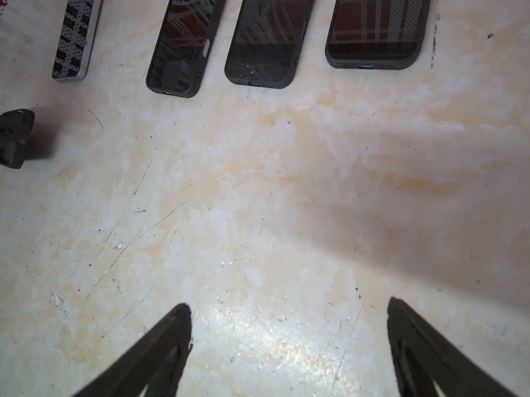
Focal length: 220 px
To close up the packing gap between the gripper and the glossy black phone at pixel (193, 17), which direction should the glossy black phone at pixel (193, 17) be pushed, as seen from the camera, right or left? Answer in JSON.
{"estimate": "right"}
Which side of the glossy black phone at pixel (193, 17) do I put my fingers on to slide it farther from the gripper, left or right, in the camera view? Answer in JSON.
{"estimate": "right"}
